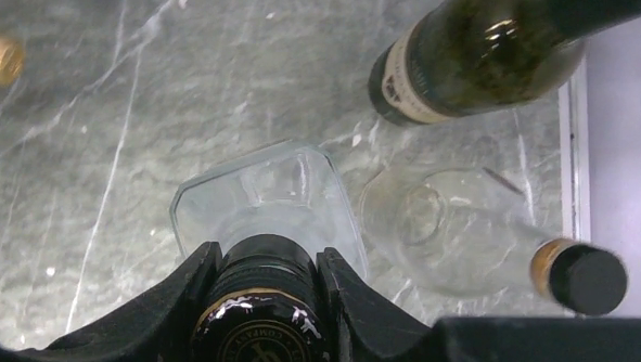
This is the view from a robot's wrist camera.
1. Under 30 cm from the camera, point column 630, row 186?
No
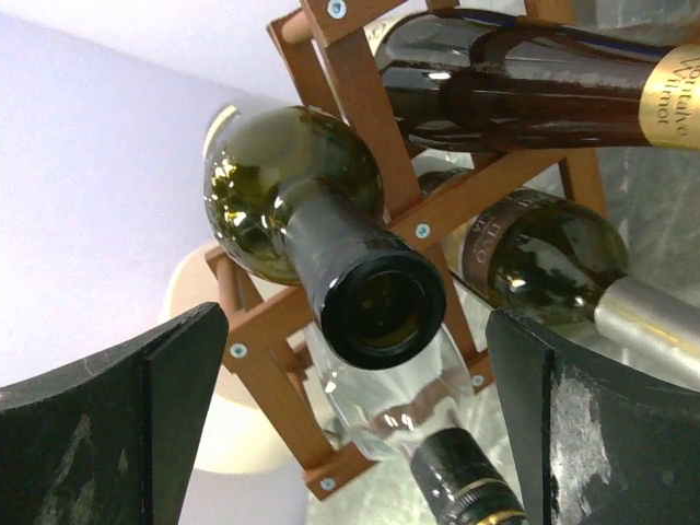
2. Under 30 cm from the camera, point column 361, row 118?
Yes
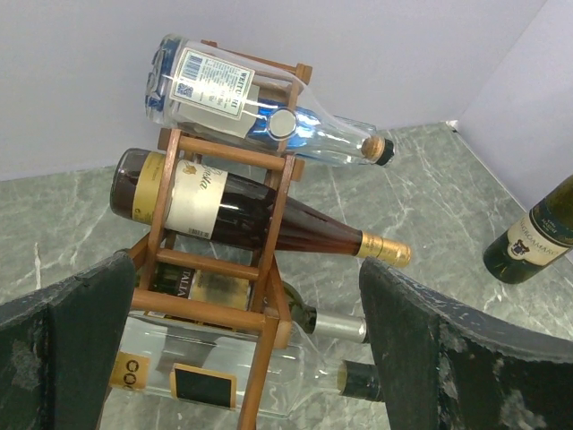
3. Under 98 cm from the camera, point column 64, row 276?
Yes
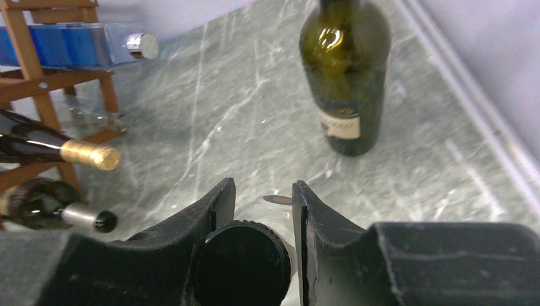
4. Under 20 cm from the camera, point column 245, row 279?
Yes
